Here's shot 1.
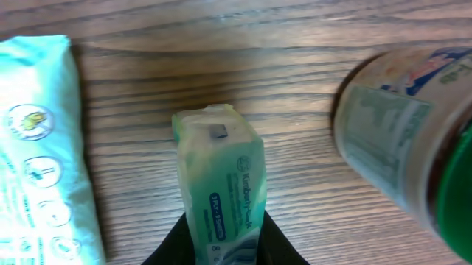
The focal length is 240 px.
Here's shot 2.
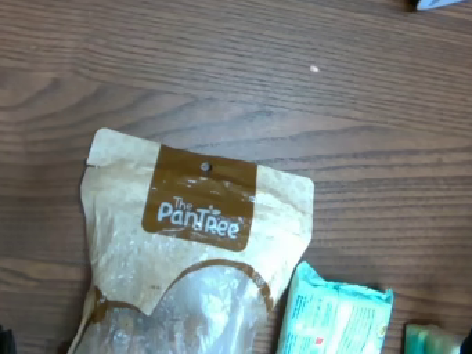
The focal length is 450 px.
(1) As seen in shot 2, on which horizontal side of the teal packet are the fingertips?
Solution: left
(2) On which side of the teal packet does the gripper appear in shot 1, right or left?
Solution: right
